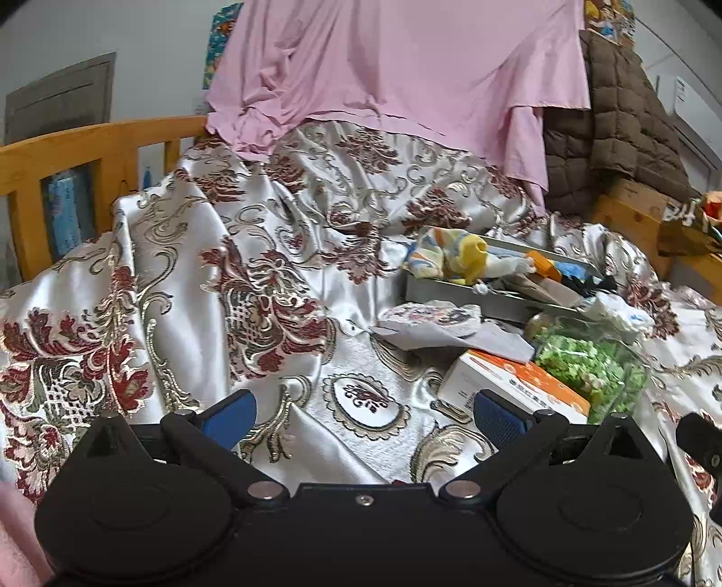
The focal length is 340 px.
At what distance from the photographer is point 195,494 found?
0.171ft

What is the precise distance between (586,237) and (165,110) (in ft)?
4.984

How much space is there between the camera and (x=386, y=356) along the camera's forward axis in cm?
31.1

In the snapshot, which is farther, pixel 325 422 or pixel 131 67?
pixel 131 67

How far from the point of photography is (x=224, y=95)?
932mm

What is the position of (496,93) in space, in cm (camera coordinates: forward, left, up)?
(94.2, -46.1, 76.8)

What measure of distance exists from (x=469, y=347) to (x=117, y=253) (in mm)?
330

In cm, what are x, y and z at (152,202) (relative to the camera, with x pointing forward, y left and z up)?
(45.6, 35.1, 18.0)

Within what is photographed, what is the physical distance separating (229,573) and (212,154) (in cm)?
78.0

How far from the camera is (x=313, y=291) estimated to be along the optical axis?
0.358 meters

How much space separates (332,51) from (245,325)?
110.2 centimetres

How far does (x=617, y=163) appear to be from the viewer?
0.627 meters

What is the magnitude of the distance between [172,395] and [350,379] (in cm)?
14.7

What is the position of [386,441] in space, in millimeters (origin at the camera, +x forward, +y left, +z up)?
(216, -14, -87)

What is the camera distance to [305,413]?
199mm

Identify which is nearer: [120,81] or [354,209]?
[354,209]

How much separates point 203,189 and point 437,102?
88.8cm

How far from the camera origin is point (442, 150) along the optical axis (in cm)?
84.1

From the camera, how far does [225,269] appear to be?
28.7cm

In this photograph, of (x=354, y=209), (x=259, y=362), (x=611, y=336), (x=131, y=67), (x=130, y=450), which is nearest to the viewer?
(x=130, y=450)

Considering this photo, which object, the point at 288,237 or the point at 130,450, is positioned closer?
the point at 130,450

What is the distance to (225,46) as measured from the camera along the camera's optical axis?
851 mm

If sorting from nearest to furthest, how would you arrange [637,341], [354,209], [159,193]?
[637,341] < [159,193] < [354,209]
